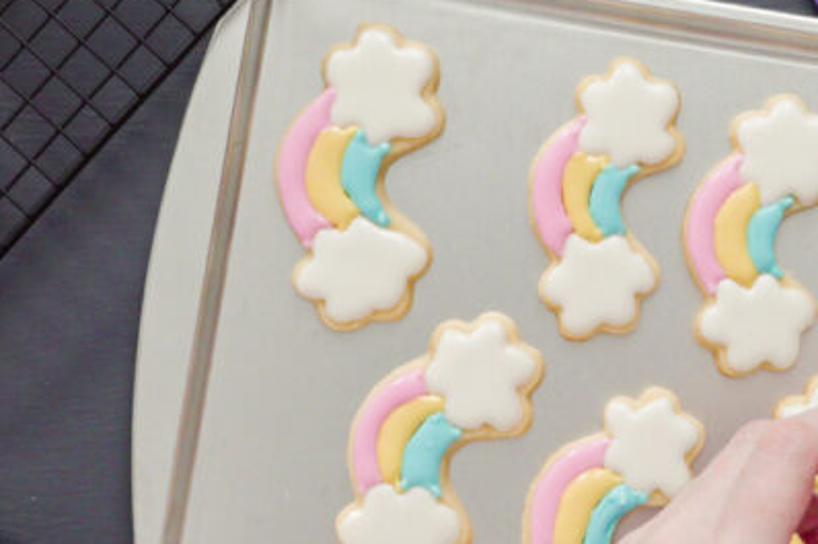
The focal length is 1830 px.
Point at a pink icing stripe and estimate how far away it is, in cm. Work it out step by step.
Location: (299, 167)
Endpoints: (303, 247), (321, 93)
Span in the image = sqrt((321 - 303)^2 + (247 - 93)^2) = 155 px
Real span: about 4.9 cm
Depth = focal length * real span / span in the image = 1830 * 4.9 / 155 = 57.9 cm
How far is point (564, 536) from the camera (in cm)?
58.0
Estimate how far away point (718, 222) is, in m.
0.583
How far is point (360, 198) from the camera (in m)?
0.580
